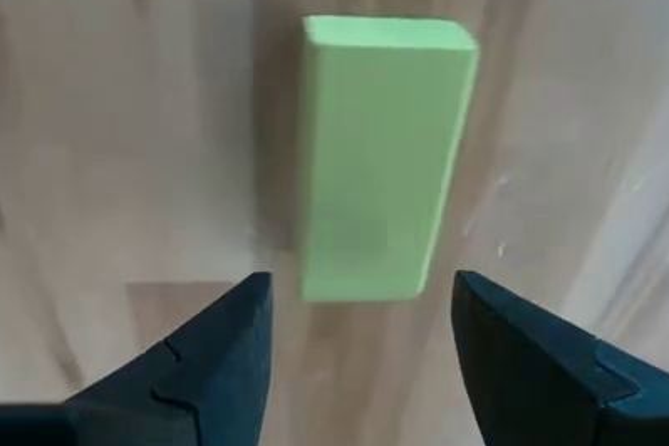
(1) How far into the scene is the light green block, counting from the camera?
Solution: The camera is 98 millimeters from the light green block.
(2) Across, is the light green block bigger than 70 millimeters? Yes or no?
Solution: No
